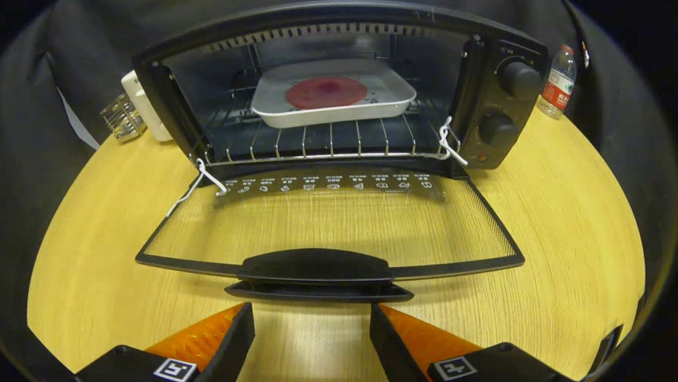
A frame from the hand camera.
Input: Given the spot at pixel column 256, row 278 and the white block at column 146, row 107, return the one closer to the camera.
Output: The spot at pixel column 256, row 278.
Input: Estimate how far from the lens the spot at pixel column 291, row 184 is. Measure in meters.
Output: 0.230 m.
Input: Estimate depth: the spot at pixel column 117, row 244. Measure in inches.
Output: 7.4 in.
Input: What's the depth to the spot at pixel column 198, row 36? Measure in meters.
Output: 0.111 m.
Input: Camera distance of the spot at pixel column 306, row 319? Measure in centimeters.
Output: 15.1 cm.
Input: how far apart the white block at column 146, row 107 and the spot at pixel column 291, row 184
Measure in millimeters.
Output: 264 mm.
